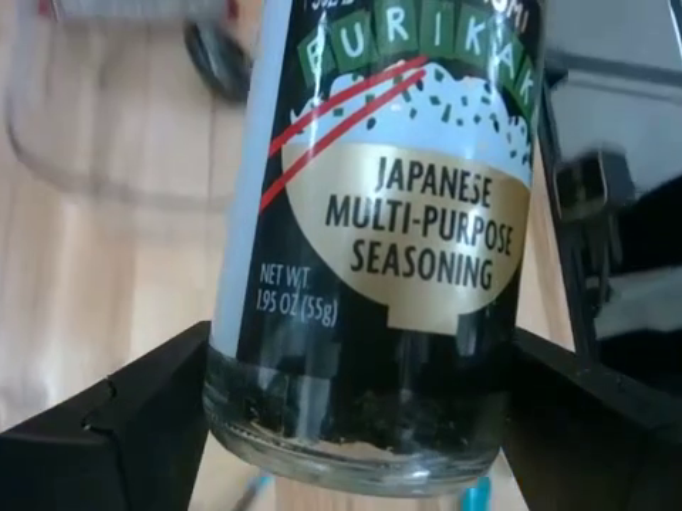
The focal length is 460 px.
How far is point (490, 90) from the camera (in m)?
0.076
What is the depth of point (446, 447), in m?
0.074
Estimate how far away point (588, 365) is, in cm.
8.0
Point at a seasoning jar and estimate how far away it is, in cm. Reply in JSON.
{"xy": [355, 396], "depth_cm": 7.0}
